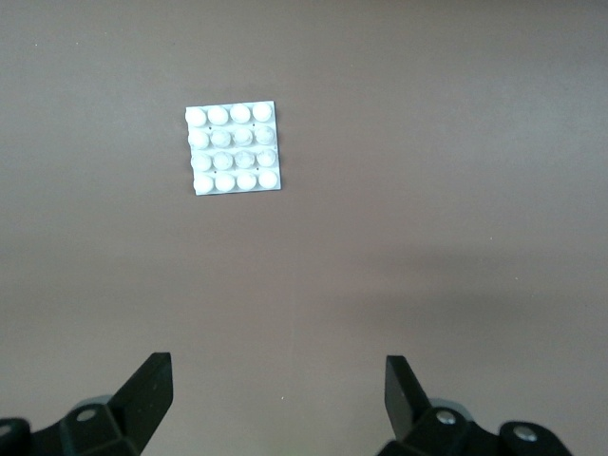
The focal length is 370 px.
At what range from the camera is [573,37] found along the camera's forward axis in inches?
20.52

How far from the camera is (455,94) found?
53.3 cm

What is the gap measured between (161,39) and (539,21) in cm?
53.5

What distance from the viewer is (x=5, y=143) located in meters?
0.539

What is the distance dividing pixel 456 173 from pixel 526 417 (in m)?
0.441

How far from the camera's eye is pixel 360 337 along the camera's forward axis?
0.597 metres

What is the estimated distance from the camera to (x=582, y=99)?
536 millimetres

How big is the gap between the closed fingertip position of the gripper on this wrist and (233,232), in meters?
0.418

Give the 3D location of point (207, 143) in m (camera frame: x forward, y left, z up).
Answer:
(0.531, 0.143, 0.124)

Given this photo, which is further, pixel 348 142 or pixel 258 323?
pixel 258 323

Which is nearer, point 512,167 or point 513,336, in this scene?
point 512,167

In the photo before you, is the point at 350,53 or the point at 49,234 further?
the point at 49,234

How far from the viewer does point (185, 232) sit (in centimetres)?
56.5

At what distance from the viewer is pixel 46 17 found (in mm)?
510

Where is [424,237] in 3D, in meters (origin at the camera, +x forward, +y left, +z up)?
(0.569, -0.182, -0.013)

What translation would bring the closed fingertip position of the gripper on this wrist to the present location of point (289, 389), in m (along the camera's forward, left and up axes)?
(0.448, 0.018, -0.208)

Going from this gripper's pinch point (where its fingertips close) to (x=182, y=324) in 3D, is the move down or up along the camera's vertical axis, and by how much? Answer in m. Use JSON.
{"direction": "down", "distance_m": 0.093}

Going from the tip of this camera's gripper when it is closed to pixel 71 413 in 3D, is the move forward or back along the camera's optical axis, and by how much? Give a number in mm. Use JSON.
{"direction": "back", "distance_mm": 39}

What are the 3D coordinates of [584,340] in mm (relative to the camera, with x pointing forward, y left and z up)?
(601, -459, -183)

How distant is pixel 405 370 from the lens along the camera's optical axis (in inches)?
5.15

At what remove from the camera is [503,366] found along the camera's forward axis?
0.608 meters

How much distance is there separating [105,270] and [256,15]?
0.443m

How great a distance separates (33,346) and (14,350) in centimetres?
3.2

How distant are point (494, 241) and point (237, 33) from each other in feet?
1.621

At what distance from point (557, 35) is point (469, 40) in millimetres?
125
